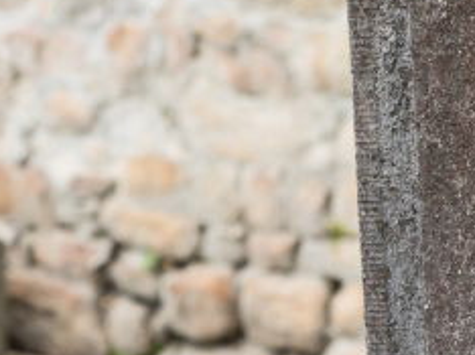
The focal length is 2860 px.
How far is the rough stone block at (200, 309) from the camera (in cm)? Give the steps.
Endpoints: (201, 263), (201, 345)
True size ≈ 18.7 cm
Size in pixels = 345 - 263 = 82 px
Depth = focal length * true size / size in pixels = 2860 * 18.7 / 82 = 652.2 cm
